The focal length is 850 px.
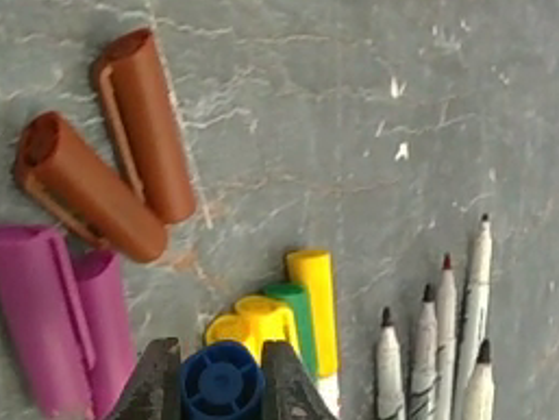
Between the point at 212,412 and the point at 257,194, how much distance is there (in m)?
0.120

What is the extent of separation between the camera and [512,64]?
0.422m

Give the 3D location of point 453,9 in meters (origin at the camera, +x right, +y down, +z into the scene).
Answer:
(0.069, -0.080, 0.347)

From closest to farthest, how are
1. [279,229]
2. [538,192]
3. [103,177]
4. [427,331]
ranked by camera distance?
[103,177]
[279,229]
[427,331]
[538,192]

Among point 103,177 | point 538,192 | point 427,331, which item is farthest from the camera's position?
point 538,192

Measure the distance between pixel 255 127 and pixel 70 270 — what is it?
8.5 cm

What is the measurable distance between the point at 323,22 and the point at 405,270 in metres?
0.114

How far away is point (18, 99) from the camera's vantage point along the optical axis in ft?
0.518

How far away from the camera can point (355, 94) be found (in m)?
0.277

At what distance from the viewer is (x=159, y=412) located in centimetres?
10.6

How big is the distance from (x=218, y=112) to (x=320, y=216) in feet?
0.213

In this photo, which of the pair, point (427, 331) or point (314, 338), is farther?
point (427, 331)

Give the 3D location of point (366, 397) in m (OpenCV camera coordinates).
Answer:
(0.031, 0.068, 0.307)

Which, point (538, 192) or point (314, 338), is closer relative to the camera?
point (314, 338)

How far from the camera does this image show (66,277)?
157 mm

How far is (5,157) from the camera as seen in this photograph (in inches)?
6.15

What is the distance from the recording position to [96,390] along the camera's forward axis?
6.76 inches

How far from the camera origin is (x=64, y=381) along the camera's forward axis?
16.0 centimetres

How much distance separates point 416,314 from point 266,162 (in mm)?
136

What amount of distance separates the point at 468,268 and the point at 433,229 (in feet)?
0.167

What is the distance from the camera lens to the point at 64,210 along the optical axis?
162 millimetres

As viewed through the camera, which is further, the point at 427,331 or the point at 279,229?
the point at 427,331

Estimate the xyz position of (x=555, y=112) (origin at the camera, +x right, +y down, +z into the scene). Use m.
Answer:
(0.160, -0.056, 0.504)
